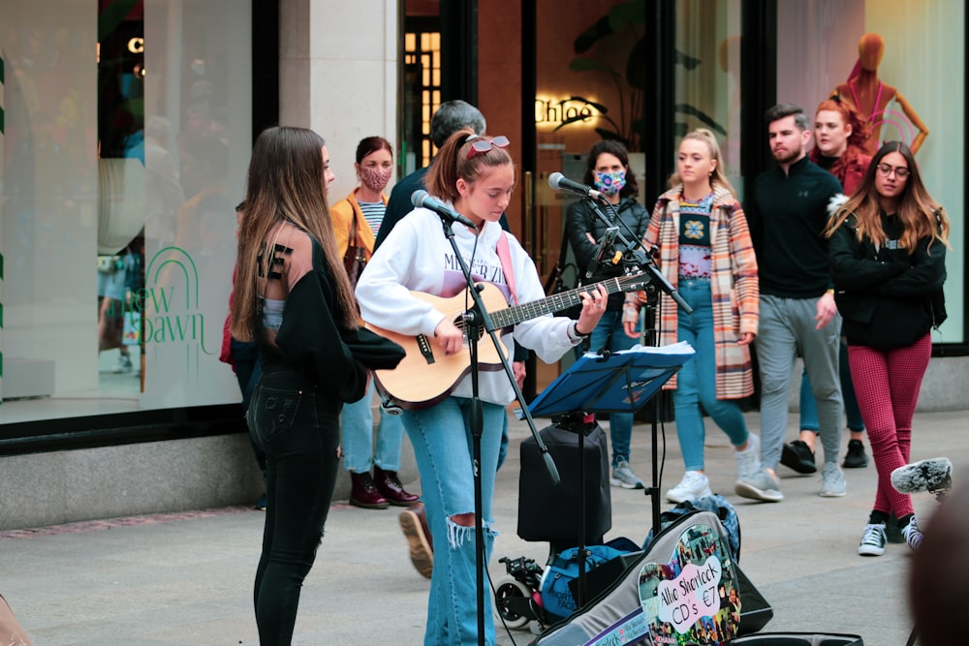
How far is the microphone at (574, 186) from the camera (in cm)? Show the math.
Edge pixels: (549, 176), (597, 199)
Real span across the line of sight ≈ 19.2 cm
Span in the image = √((597 − 549)² + (199 − 176)²) = 53 px
Focal length ≈ 2450 px
Depth = focal length × real span ÷ span in the image = 2450 × 19.2 ÷ 53 = 887.5 cm
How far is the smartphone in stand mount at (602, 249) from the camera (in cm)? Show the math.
Edge pixels: (588, 232), (588, 278)
Real span across the line of sight ≈ 16.7 cm
Span in the image = 278 − 232 = 46 px
Depth = focal length × real span ÷ span in the image = 2450 × 16.7 ÷ 46 = 889.5 cm
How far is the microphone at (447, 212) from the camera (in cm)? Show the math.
Edge pixels: (411, 197), (476, 225)
Real span across the line of sight ≈ 22.8 cm
Span in the image = √((476 − 411)² + (225 − 197)²) = 71 px
Depth = focal length × real span ÷ span in the image = 2450 × 22.8 ÷ 71 = 786.8 cm
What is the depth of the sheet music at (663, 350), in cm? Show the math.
Edge pixels: (584, 352), (694, 349)
Real span across the line of sight ≈ 37.8 cm
Span in the image = √((694 − 584)² + (352 − 349)²) = 110 px
Depth = focal length × real span ÷ span in the image = 2450 × 37.8 ÷ 110 = 841.9 cm
